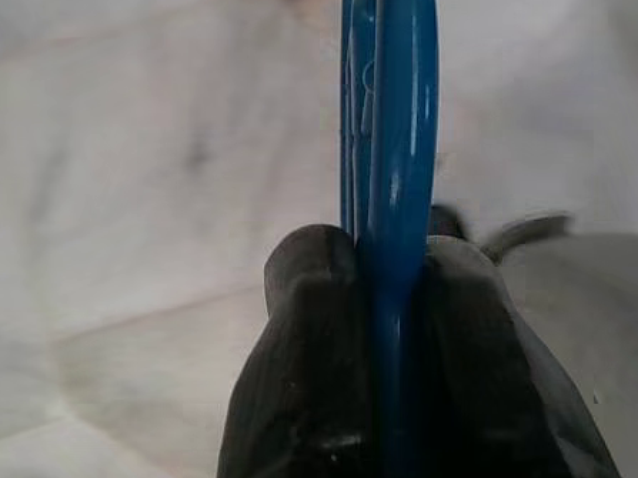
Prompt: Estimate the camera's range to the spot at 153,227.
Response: 25.2 in

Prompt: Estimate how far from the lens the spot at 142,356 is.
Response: 25.5 in

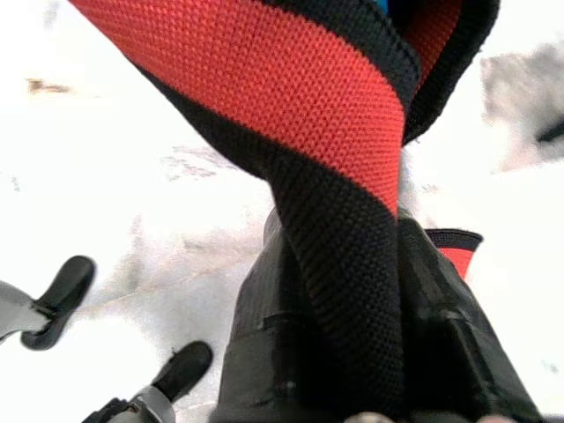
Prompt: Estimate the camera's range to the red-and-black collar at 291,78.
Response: 2.1 in

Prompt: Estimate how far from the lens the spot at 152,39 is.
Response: 2.2 in

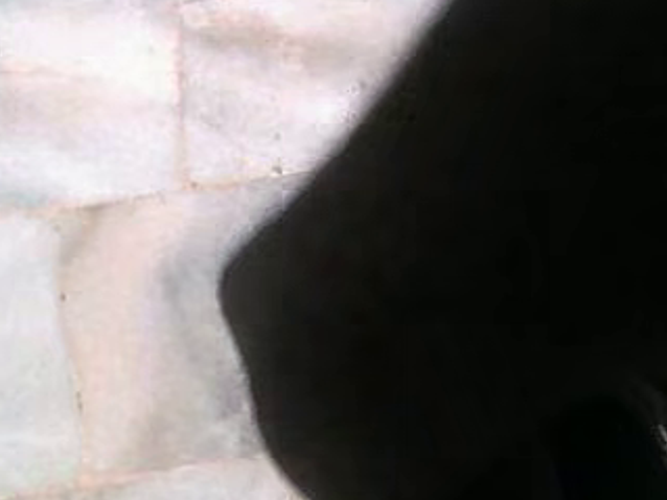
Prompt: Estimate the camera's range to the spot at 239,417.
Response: 28.9 in

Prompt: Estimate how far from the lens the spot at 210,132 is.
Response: 32.6 in

